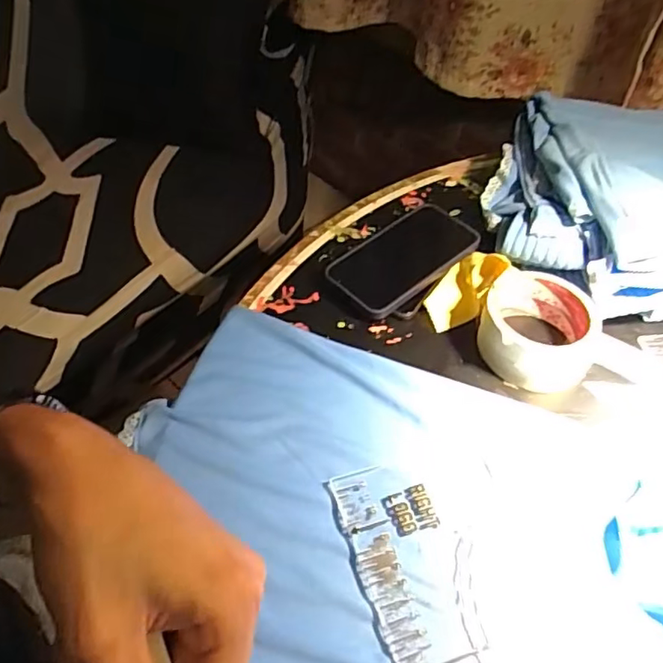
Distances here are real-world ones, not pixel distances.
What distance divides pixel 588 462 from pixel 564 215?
22.2cm

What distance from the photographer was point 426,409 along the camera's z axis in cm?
45.8

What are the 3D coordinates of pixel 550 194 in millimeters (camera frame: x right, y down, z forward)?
(206, -129, 549)

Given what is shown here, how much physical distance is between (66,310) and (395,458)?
2.278 feet

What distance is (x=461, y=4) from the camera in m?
0.801

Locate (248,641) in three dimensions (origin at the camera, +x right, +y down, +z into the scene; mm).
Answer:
(-31, 114, 214)

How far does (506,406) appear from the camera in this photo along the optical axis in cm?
46.3

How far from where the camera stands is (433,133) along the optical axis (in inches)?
53.97

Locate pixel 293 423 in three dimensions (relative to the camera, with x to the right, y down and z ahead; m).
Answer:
(-0.029, 0.071, 0.446)

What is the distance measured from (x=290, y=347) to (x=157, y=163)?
32.39 inches

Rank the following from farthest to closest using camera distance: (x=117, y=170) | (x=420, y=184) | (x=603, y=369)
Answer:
1. (x=117, y=170)
2. (x=420, y=184)
3. (x=603, y=369)

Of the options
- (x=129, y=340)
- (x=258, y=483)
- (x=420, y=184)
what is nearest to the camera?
(x=258, y=483)

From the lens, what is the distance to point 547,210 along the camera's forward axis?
53.6cm

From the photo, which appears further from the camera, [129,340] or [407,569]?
[129,340]

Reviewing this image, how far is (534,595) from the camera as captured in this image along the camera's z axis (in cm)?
37.2

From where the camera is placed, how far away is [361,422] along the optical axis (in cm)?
44.8

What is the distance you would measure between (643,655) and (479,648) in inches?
3.99

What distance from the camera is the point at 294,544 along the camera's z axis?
0.389 m

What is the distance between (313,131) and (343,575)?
1241 millimetres

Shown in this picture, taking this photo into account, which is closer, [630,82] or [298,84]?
[630,82]

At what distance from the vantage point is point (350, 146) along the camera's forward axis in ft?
4.809

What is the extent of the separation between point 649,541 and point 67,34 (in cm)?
138.5

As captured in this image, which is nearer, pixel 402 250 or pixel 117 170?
pixel 402 250
